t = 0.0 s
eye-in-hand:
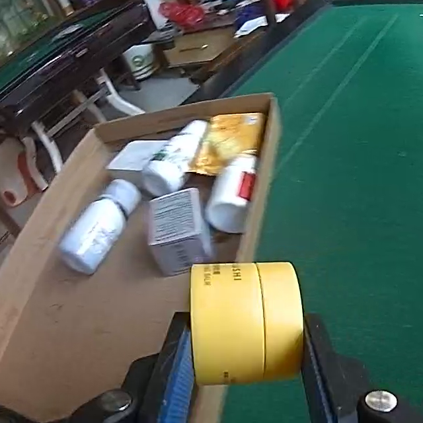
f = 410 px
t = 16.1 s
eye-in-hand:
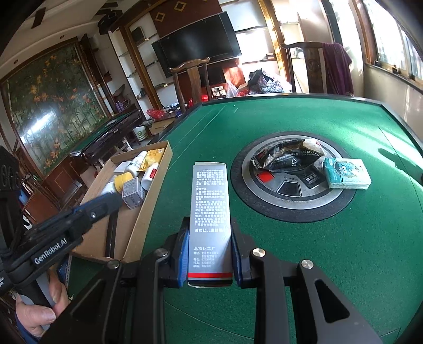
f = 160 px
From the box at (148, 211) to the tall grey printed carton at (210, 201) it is 7.1 in.
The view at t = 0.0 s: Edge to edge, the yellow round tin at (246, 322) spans 1.3 in.
